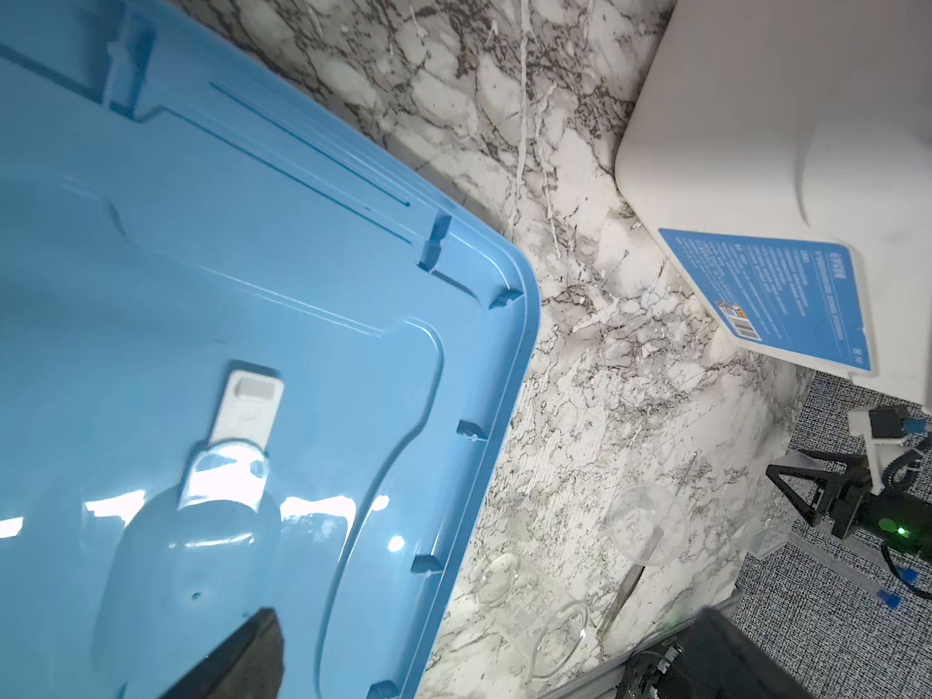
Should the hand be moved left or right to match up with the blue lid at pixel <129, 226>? left
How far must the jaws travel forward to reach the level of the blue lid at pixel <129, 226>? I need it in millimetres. 71
